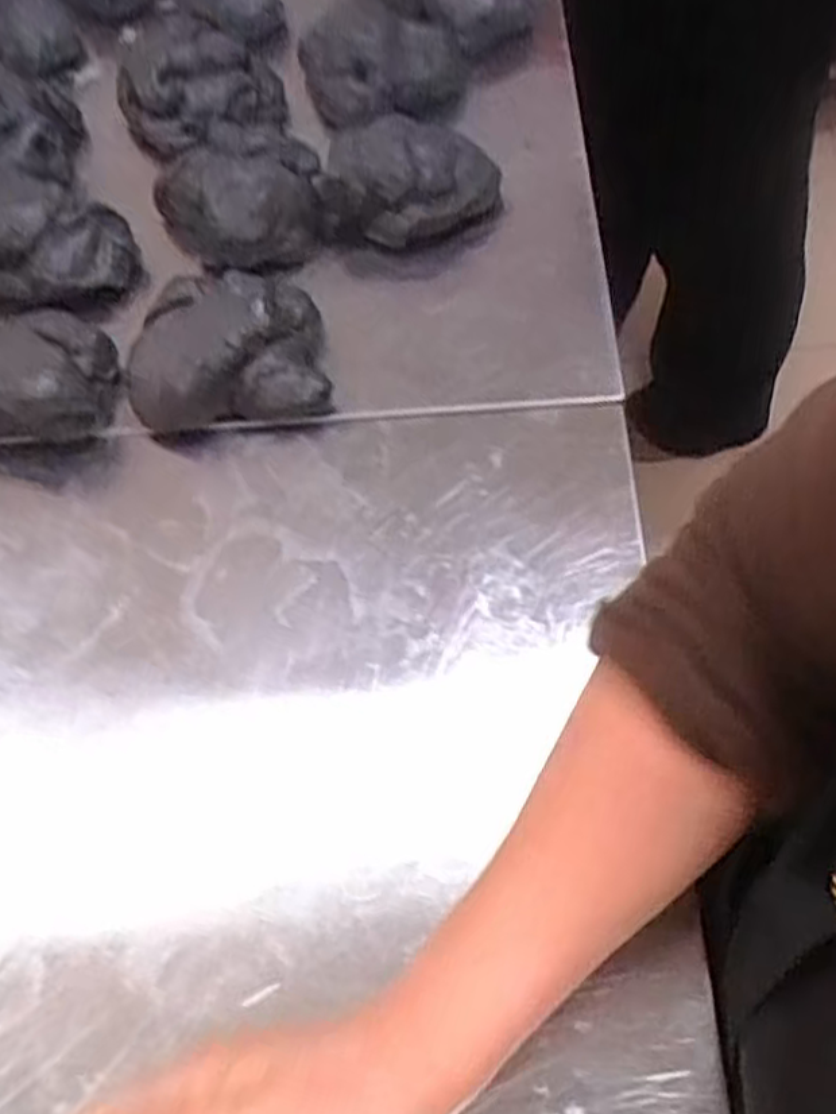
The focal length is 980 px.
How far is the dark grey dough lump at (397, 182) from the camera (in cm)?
58.0
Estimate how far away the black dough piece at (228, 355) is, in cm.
52.6
